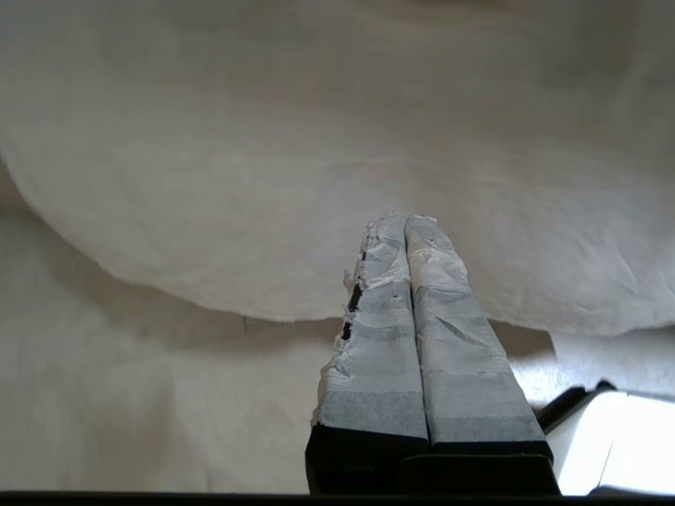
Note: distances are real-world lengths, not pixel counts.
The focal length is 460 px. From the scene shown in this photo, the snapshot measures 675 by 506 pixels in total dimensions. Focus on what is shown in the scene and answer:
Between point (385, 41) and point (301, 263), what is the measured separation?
176 mm

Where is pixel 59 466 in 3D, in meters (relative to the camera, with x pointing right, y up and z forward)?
(-0.404, -0.311, 0.686)

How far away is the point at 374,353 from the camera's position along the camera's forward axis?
0.087 m

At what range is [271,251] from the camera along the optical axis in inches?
14.61

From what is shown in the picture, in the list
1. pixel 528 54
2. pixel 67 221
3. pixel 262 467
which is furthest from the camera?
pixel 262 467

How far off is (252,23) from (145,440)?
0.614 meters

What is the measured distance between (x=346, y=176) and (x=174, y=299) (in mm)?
506

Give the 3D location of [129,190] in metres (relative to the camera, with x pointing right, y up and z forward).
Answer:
(-0.155, 0.047, 0.353)

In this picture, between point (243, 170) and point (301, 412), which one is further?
point (301, 412)

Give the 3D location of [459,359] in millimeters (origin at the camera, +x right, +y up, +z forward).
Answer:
(23, -20, 86)

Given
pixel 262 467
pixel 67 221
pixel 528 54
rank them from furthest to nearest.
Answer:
pixel 262 467, pixel 67 221, pixel 528 54

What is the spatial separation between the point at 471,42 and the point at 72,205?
31.8 centimetres

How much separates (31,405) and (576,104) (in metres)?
0.815

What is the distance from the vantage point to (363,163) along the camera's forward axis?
326 millimetres

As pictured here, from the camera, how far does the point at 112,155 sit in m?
0.341

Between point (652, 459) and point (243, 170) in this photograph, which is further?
point (652, 459)

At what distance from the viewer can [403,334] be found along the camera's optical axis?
9.2 cm

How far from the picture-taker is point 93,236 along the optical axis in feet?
1.242

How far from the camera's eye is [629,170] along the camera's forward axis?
31.3 centimetres

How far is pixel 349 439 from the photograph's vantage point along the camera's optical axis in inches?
2.84

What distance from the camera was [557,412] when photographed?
44.8 cm

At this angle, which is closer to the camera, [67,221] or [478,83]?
[478,83]

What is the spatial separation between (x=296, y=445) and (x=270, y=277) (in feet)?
1.281
